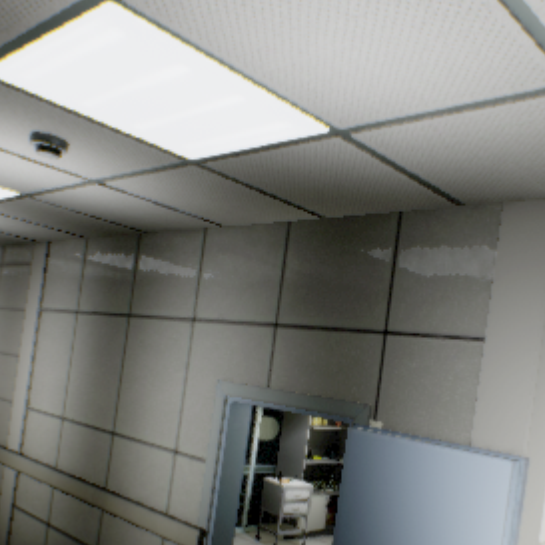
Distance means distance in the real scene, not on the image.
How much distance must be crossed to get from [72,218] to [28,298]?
1970 mm

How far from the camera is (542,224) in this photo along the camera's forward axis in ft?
9.75

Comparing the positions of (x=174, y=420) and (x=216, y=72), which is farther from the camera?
(x=174, y=420)

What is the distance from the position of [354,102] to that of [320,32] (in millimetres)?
441

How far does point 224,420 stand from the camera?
4.43 meters

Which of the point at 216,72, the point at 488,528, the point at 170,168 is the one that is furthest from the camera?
the point at 170,168

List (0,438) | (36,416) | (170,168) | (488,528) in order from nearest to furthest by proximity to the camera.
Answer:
(488,528), (170,168), (36,416), (0,438)

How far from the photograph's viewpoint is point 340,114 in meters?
2.53

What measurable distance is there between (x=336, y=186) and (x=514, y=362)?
1278 millimetres

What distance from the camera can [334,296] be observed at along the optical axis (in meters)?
3.92

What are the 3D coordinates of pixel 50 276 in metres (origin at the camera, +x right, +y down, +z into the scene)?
(-2.16, 0.11, 6.87)

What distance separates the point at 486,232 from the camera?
3.23m

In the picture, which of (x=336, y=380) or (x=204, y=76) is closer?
(x=204, y=76)

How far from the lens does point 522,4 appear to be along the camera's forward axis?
1689 millimetres

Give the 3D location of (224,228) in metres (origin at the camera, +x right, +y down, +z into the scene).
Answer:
(-0.32, -0.28, 4.88)

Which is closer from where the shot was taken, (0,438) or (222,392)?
(222,392)

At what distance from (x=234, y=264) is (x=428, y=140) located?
233cm

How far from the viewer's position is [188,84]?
2.55 meters

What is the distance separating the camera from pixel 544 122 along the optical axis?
7.38 feet

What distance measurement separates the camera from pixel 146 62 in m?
2.44

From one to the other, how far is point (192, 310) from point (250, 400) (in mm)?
998

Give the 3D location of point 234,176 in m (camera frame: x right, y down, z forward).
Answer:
(-0.17, -0.47, 3.57)

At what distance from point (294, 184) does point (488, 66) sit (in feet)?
5.34
